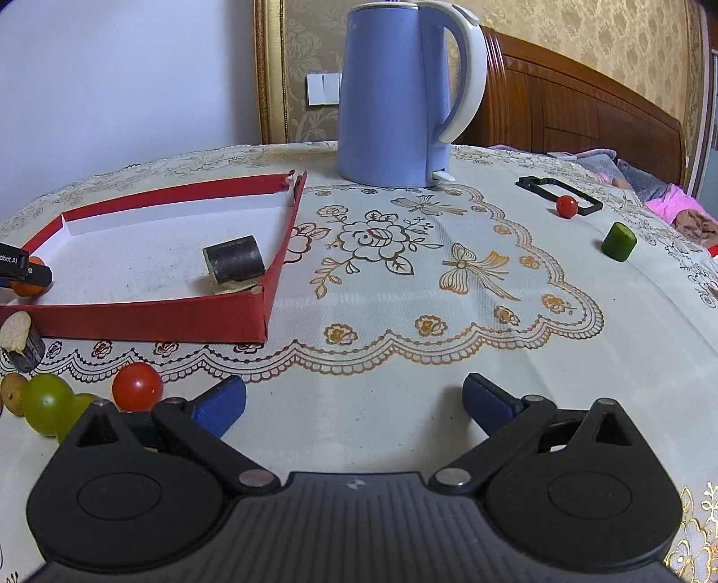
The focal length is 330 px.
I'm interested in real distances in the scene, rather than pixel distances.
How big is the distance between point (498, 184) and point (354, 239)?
257 millimetres

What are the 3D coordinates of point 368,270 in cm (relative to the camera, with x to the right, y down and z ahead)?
(0.9, -2.0, 23.5)

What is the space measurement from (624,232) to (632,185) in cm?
118.2

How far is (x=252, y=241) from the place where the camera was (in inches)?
7.85

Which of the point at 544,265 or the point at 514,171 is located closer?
the point at 544,265

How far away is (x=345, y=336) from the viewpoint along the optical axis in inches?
7.20

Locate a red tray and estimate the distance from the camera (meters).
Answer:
(148, 320), 0.161 meters

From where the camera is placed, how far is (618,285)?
0.224 metres

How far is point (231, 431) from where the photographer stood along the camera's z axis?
0.134 meters

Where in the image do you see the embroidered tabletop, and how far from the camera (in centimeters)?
(448, 358), 16.9 centimeters

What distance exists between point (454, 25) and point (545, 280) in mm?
262

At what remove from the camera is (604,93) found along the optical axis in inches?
35.17

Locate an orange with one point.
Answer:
(26,287)

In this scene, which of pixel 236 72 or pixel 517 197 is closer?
pixel 517 197

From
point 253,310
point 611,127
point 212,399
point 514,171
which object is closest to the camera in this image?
point 212,399

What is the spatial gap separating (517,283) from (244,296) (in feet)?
0.601

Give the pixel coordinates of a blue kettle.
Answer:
(391,98)

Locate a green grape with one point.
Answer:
(47, 401)

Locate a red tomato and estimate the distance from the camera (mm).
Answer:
(137,386), 129 mm

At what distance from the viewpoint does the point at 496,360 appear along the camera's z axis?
166 mm

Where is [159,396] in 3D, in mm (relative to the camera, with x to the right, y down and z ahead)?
(-94, 47, 137)

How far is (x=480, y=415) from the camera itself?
0.112m

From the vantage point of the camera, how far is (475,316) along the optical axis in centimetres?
19.6
